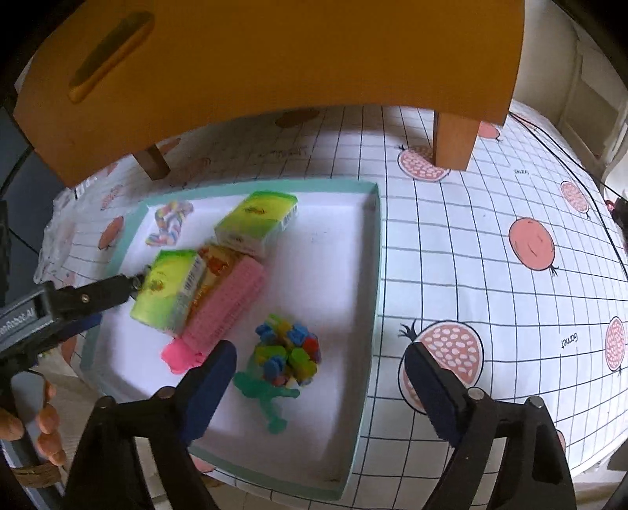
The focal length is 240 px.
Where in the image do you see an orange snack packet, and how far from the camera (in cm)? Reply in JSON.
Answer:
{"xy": [218, 265], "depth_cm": 18.1}

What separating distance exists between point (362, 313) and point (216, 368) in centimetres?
11.2

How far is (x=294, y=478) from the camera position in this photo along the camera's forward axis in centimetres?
12.4

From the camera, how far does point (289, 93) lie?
0.079 m

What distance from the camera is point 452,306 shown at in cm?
16.1

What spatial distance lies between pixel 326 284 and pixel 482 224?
0.524 feet

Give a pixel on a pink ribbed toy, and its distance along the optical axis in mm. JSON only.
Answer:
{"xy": [223, 309], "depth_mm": 164}

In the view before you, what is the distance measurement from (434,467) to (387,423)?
52 millimetres

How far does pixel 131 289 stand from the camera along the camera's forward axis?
0.603ft

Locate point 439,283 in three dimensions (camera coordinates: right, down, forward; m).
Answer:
(0.095, 0.006, 0.171)

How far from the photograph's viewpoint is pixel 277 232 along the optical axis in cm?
19.0

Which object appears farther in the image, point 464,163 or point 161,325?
point 464,163

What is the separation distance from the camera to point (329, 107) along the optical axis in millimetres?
320

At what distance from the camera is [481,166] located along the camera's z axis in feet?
0.717

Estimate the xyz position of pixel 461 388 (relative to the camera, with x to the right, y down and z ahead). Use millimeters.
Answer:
(52, 40, 69)

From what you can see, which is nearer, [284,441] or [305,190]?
[284,441]

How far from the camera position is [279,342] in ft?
0.463

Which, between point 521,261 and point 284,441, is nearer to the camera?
point 284,441

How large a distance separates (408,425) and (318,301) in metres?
0.112
